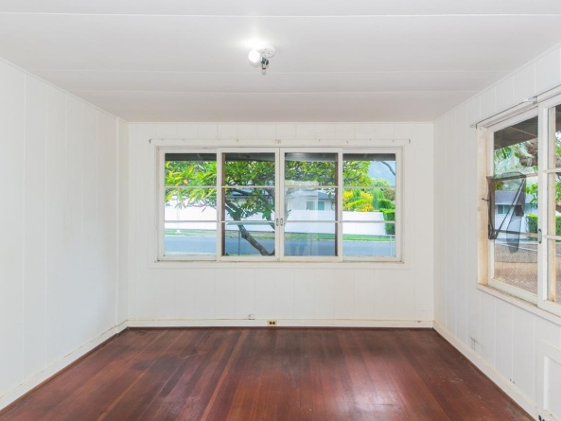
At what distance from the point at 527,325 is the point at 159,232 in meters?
3.81

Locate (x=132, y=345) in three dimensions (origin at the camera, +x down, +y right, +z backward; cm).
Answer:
(140, -153, -366)

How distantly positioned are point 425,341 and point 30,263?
3.74 meters

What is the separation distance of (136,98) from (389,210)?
3.03 metres

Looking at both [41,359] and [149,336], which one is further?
[149,336]

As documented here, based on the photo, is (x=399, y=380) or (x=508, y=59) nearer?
(x=508, y=59)

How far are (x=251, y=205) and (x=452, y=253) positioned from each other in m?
2.33

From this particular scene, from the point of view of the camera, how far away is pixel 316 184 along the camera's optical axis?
4.19m

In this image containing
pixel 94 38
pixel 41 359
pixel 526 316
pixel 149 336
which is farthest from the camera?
pixel 149 336

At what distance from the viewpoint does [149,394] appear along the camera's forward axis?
8.79 ft

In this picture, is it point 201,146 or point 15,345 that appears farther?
point 201,146

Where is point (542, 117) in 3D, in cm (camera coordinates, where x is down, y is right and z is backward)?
(-64, 179, -226)

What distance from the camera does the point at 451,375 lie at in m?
2.90

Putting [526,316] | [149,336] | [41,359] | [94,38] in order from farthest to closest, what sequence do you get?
[149,336], [41,359], [526,316], [94,38]

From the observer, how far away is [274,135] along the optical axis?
13.5ft

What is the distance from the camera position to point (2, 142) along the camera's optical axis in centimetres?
246

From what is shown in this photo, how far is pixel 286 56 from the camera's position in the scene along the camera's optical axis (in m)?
2.23

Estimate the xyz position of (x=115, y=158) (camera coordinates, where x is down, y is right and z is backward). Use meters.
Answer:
(-0.60, -1.86, -3.93)

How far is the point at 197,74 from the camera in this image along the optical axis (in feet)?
8.54

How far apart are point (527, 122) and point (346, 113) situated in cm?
166

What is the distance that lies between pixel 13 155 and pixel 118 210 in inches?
60.2

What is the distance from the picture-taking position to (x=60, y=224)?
10.1 ft

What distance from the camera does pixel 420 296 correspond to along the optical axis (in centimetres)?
404
